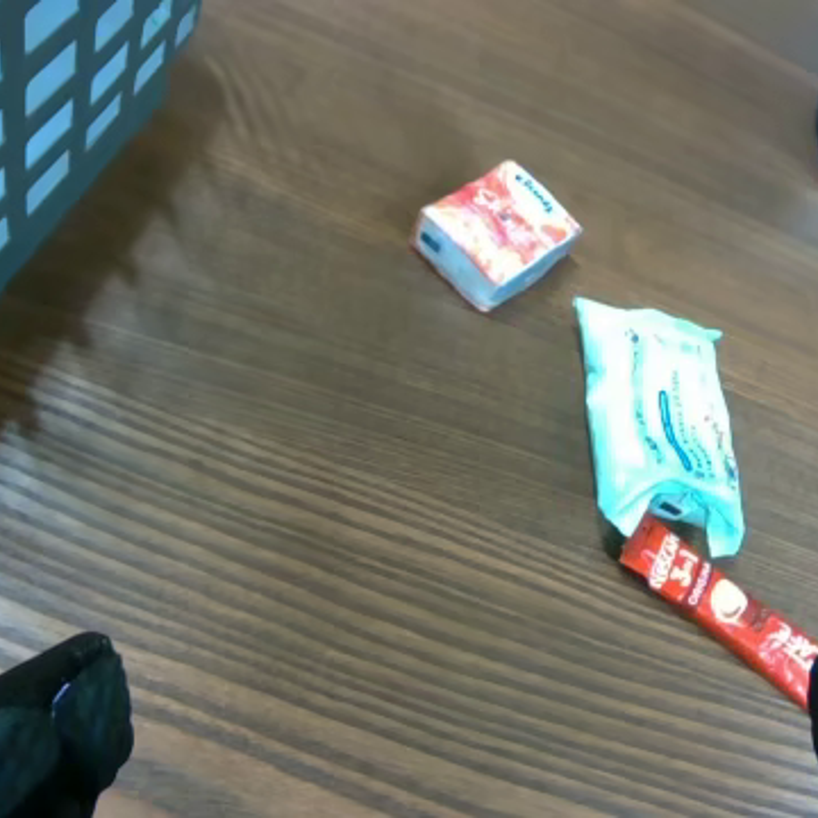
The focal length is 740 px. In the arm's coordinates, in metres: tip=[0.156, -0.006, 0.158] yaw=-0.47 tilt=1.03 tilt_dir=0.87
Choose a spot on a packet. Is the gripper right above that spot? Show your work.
Packet: pixel (653, 385)
Spot straight below the gripper: (279, 770)
Gap right in the picture ≈ 0.140 m
Gap up in the picture ≈ 0.162 m
Picture right, in the arm's axes = (cos(yaw), sin(yaw)) = (cos(-0.47), sin(-0.47)) = (0.892, -0.453)
Picture up, in the arm's axes = (-sin(yaw), cos(yaw)) = (0.453, 0.892)
Move = gap right * picture right + gap up * picture up = 0.140 * (0.892, -0.453) + 0.162 * (0.453, 0.892) = (0.198, 0.081) m
Goal = tip + move = (0.156, -0.006) + (0.198, 0.081) = (0.354, 0.075) m
Distance to move = sqrt(0.198^2 + 0.081^2) = 0.214 m
Lined up (within 0.02 m)? 0.214 >= 0.02, so no
